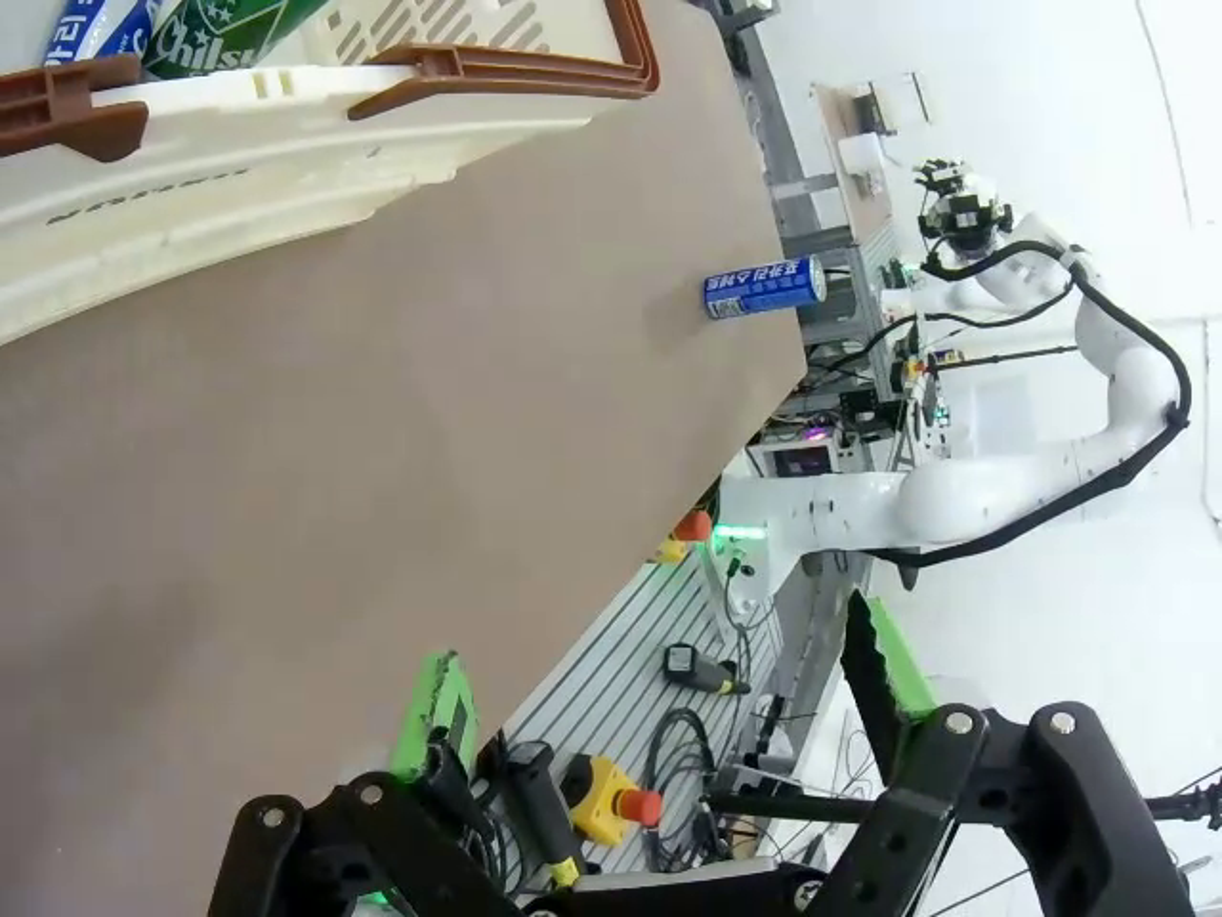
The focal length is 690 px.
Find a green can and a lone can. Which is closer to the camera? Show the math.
Green can: pixel (220, 29), depth ≈ 20.9 cm
Lone can: pixel (764, 287), depth ≈ 70.9 cm
Depths: 20.9 < 70.9
Closer: green can
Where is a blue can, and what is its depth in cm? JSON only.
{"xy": [96, 29], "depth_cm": 20.0}
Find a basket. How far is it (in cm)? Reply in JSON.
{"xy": [289, 134], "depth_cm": 15.6}
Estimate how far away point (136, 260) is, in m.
0.214
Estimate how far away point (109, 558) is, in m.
0.247
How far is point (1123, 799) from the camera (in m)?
0.070
